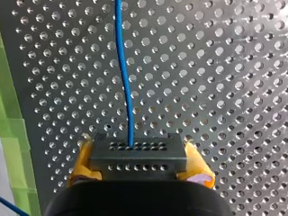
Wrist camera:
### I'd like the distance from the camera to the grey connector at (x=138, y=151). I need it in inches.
The grey connector at (x=138, y=151) sits about 4.6 in away.

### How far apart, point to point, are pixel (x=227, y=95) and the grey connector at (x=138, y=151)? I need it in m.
0.226 m

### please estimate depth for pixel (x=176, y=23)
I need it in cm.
30.0 cm from the camera.

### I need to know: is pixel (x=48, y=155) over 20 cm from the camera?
Yes.

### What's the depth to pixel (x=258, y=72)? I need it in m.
0.305 m.

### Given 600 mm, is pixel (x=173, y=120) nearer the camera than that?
Yes.

